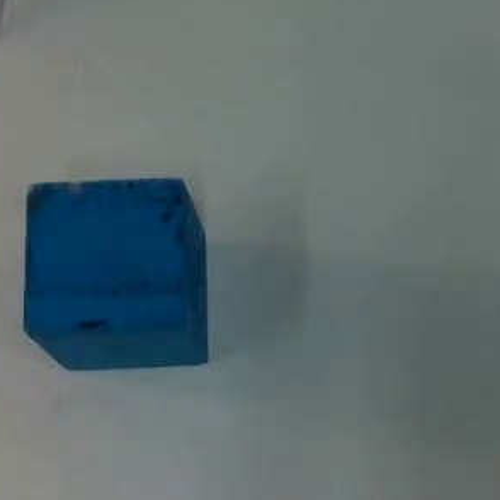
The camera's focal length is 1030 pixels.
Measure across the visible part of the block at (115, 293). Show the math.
True size: about 6.5 cm
Edges: (113, 181), (117, 368)
Size in pixels = sqrt((117 - 113)^2 + (368 - 181)^2) = 187 px
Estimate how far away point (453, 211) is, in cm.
38.2
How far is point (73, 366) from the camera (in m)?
0.361
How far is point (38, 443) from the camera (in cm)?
36.1
